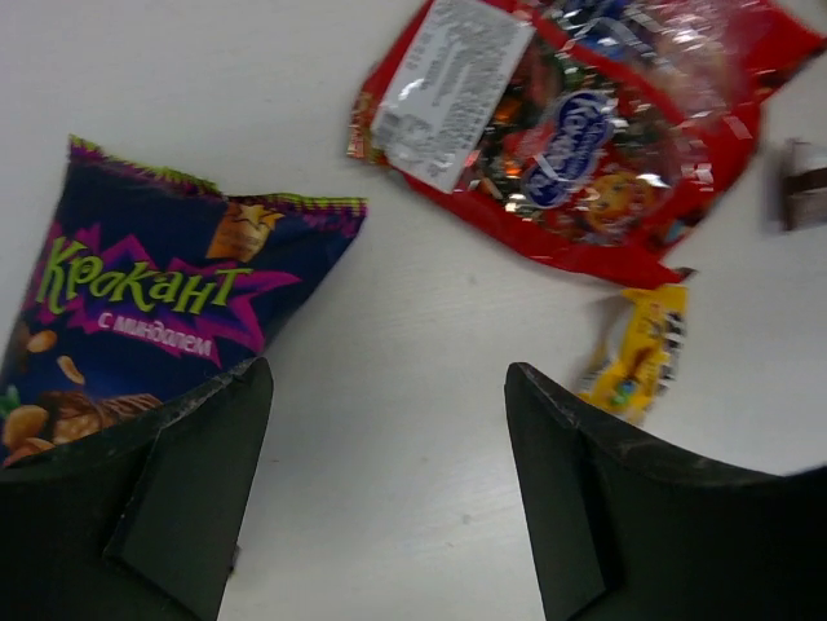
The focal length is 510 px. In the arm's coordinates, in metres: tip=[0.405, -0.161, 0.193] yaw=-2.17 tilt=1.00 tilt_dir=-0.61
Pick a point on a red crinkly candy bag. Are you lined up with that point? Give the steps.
Red crinkly candy bag: pixel (587, 152)
Where the gripper would land if it went straight down: (390, 373)
Offset right in the picture ~ 0.113 m
Offset up in the picture ~ 0.127 m
Picture right, in the arm's axes = (cos(yaw), sin(yaw)) = (cos(-2.17), sin(-2.17)) = (-0.564, -0.826)
Picture up, in the arm's axes = (-sin(yaw), cos(yaw)) = (0.826, -0.564)
Move = offset right * picture right + offset up * picture up = 0.113 * (-0.564, -0.826) + 0.127 * (0.826, -0.564) = (0.041, -0.165) m
Target = tip + move = (0.405, -0.161) + (0.041, -0.165) = (0.446, -0.326) m
Length of the move = sqrt(0.041**2 + (-0.165)**2) = 0.170 m
Lined up (within 0.02 m)? 0.170 >= 0.02, so no
